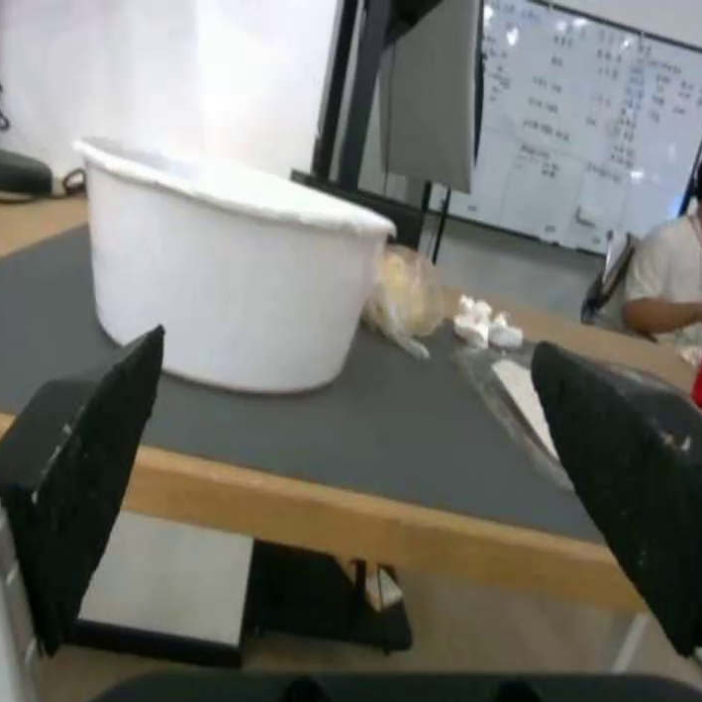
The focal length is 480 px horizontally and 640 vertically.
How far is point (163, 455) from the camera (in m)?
0.233
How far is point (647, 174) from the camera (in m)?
2.957
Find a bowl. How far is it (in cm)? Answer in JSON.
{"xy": [231, 279], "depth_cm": 26.6}
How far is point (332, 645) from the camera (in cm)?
122.7
